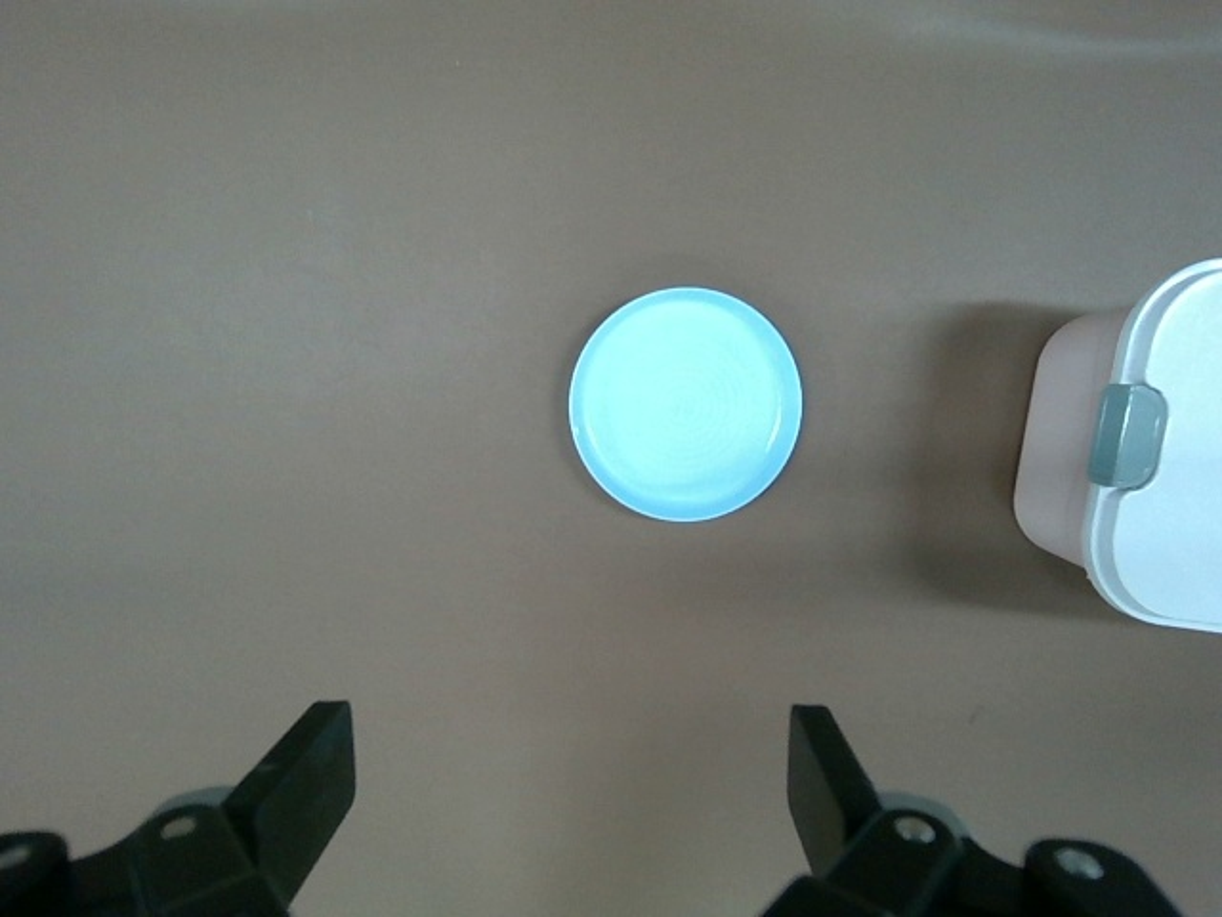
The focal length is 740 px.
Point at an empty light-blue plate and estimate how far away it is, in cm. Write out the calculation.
Location: (684, 405)
Endpoints: (666, 289), (705, 521)
Size in the image = sqrt((705 - 666)**2 + (521 - 289)**2) = 235 px
True size ~ 18.8 cm
Distance from the camera = focal length * true size / size in the image = 740 * 18.8 / 235 = 59.2 cm
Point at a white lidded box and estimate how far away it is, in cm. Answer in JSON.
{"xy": [1146, 554], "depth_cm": 47.1}
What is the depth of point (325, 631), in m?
0.619
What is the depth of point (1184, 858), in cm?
66.4
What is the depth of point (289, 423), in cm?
59.9
